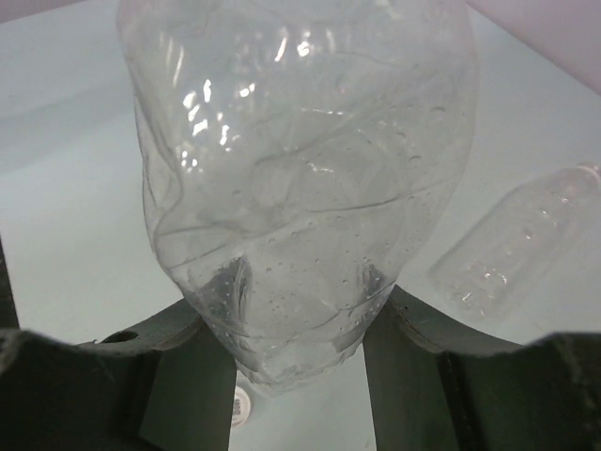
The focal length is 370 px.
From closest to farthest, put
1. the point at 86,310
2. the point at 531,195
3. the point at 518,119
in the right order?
the point at 86,310 < the point at 531,195 < the point at 518,119

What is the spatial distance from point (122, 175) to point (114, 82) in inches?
6.32

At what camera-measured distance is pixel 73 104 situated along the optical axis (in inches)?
17.93

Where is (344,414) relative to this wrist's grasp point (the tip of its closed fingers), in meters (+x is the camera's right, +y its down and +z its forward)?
(0.032, 0.129, 0.135)

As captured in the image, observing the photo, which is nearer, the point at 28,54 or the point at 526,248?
the point at 526,248

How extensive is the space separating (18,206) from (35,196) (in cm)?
1.8

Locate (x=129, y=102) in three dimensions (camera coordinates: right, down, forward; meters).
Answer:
(-0.220, -0.157, 0.457)

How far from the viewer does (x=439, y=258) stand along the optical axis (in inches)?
13.91

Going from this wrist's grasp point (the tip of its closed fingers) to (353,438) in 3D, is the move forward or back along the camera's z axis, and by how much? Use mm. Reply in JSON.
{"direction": "forward", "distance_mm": 127}

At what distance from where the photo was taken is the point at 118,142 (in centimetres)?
42.5

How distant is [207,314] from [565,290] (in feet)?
1.197

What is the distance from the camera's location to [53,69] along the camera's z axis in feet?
1.603

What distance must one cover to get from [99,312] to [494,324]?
35.1cm

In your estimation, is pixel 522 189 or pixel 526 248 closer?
pixel 526 248

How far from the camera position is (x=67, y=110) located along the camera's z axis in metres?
0.451

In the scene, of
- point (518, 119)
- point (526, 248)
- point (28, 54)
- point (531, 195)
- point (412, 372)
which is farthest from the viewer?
point (28, 54)

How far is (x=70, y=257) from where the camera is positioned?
35.1 cm

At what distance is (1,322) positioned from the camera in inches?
12.61

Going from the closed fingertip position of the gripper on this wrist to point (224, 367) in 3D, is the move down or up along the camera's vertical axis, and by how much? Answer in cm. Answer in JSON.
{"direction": "down", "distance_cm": 2.4}

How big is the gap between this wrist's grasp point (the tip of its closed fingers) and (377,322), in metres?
0.050

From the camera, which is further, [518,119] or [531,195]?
[518,119]

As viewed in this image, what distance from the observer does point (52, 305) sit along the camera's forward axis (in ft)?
1.074

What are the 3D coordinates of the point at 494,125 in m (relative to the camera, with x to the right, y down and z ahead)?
(0.232, -0.125, 0.445)

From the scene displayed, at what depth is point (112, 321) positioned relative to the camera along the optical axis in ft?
1.052

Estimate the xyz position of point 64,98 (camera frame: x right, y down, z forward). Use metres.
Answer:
(-0.305, -0.165, 0.461)

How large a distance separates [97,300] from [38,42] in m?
0.422

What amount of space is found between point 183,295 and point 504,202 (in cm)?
33.9
